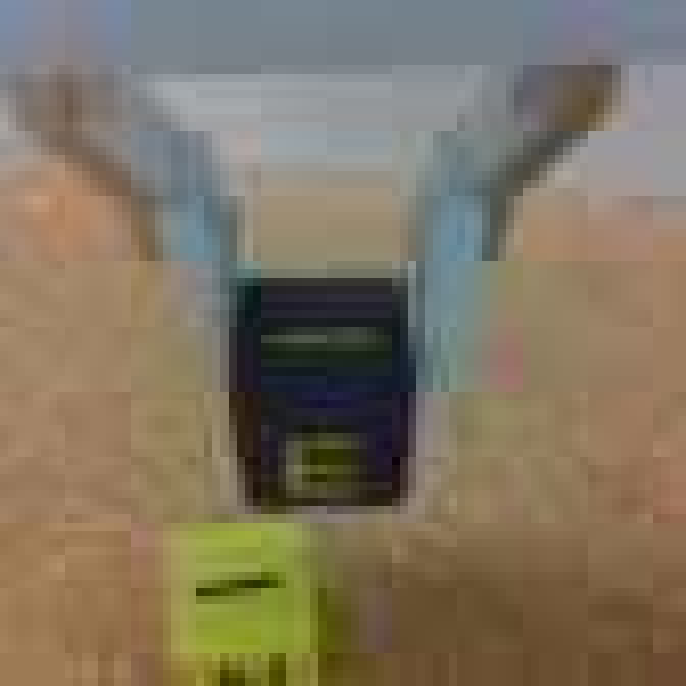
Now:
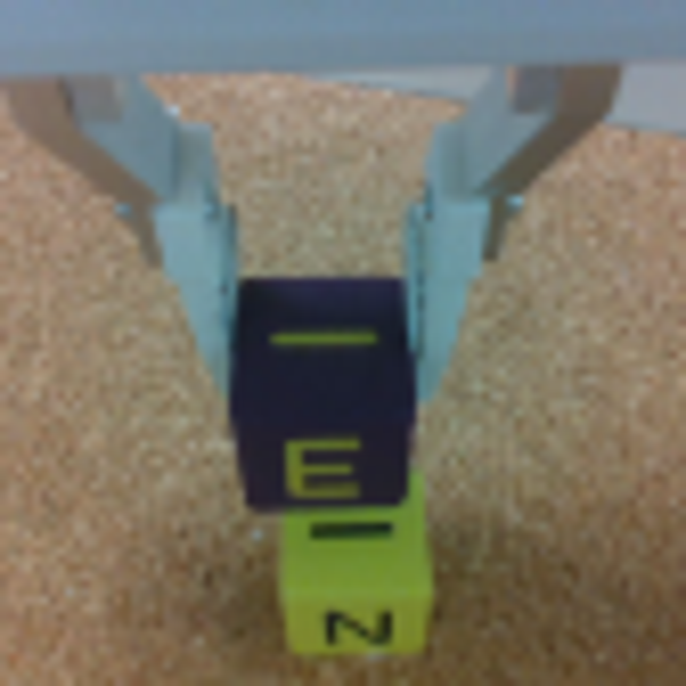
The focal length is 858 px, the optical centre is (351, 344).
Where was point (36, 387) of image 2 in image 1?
out of view
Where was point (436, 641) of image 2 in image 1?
out of view
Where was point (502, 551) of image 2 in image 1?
[387, 596]
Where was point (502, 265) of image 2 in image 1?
hidden
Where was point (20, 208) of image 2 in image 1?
out of view
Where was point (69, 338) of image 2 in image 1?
out of view
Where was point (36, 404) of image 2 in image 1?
out of view
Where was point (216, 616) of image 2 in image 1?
out of view
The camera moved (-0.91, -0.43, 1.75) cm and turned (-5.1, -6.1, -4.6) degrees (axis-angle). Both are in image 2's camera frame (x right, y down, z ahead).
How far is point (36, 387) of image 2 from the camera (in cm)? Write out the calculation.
In image 1: out of view, so can't triangulate
Estimated depth ≈ 27.6 cm
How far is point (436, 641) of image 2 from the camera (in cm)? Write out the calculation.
In image 1: out of view, so can't triangulate
Estimated depth ≈ 22.4 cm
